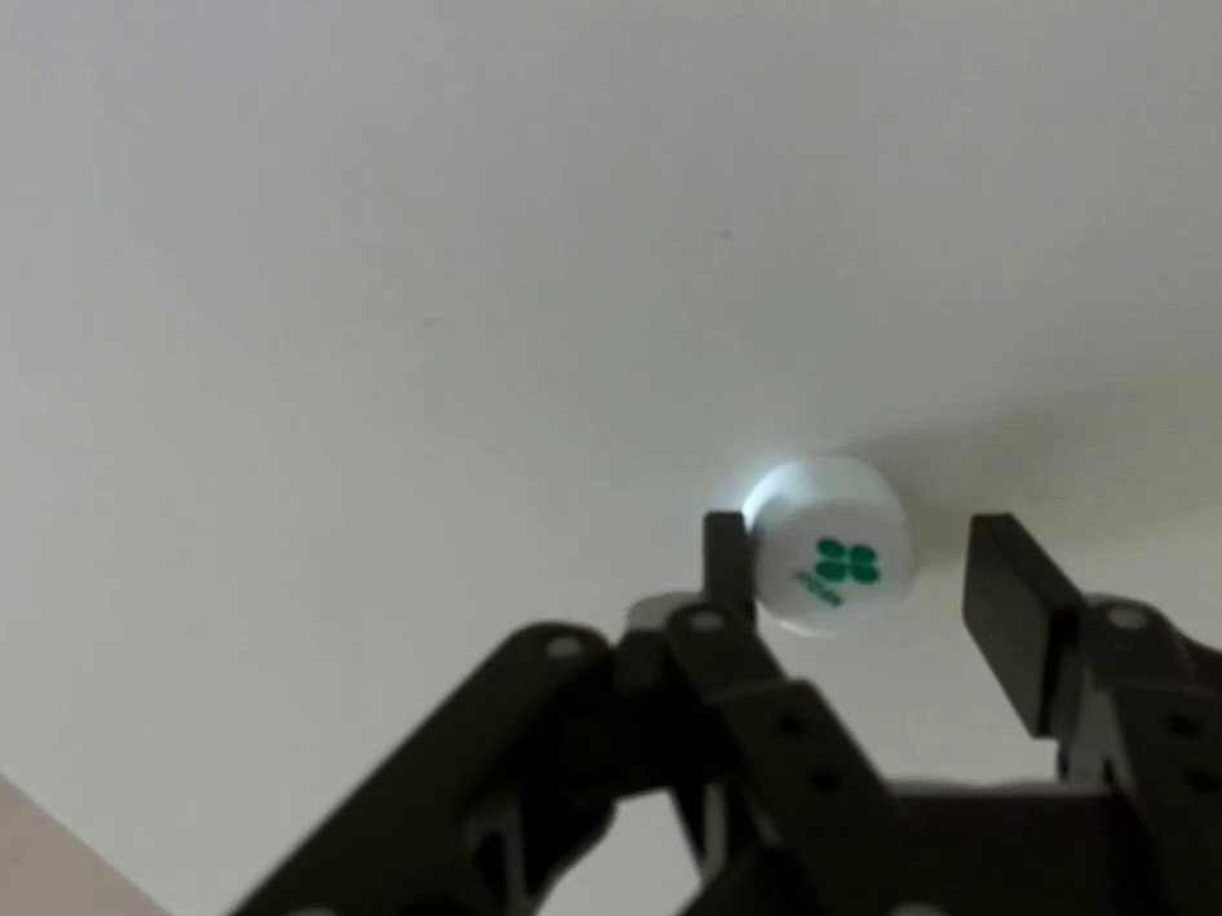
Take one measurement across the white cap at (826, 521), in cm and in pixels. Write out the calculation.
True size ≈ 3.1 cm
Opposite edges: (816, 458), (844, 628)
Size in pixels = √((844 - 816)² + (628 - 458)²) = 172 px
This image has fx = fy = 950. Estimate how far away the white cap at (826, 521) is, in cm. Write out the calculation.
Depth = focal length × true size / size in pixels = 950 × 3.1 / 172 = 17.1 cm
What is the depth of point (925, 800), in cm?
9.3
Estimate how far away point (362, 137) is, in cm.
14.4
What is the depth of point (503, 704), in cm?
10.7
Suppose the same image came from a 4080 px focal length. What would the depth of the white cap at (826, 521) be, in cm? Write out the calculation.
Depth = focal length × true size / size in pixels = 4080 × 3.1 / 172 = 73.5 cm
